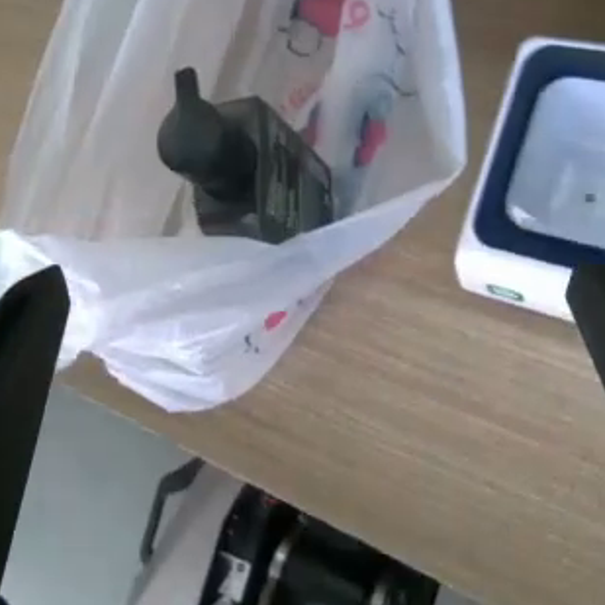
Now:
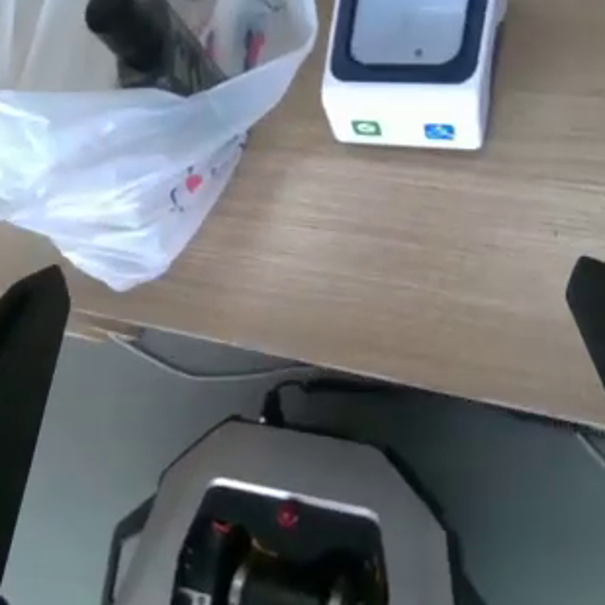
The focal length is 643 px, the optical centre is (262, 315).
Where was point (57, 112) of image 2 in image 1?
[112, 271]
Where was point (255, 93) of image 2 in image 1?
[363, 235]
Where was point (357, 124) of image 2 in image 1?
[493, 288]
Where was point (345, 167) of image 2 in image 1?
[468, 322]
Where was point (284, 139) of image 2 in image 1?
[394, 266]
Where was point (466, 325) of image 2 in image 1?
[592, 566]
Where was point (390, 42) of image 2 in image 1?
[562, 204]
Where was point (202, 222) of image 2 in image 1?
[281, 354]
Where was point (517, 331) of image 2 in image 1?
out of view
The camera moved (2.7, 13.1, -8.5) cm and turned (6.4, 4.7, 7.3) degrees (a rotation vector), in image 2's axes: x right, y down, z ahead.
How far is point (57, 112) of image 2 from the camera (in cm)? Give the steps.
In image 1: (112, 271)
Lens distortion: small
With the camera's turn undone = (112, 271) rotated by (-6.4, -4.7, -7.3) degrees = (55, 366)
Parallax in y = 366 − 112 = 254 px
Pixels from centre = 366 − 315 = 51 px
Depth = (focal length × move down − pixels from centre × move ahead) ÷ parallax = (643 × 13.1 − 51 × (-8.5)) ÷ 254 = (8423.3 − (-433.5)) ÷ 254 = 8856.8 ÷ 254 = 34.9 cm
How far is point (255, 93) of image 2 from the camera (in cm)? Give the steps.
In image 1: (363, 235)
Lens distortion: small
With the camera's turn undone = (363, 235) rotated by (-6.4, -4.7, -7.3) degrees = (303, 299)
Parallax in y = 299 − 93 = 206 px
Pixels from centre = 299 − 315 = -16 px
Depth = (focal length × move down − pixels from centre × move ahead) ÷ parallax = (643 × 13.1 − (-16) × (-8.5)) ÷ 206 = (8423.3 − 136) ÷ 206 = 8287.3 ÷ 206 = 40.2 cm
